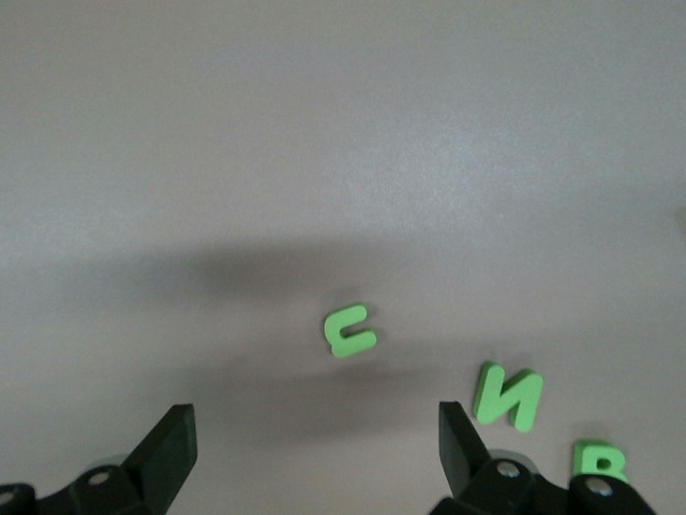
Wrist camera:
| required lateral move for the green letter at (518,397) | right |
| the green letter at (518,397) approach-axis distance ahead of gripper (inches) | 2 |
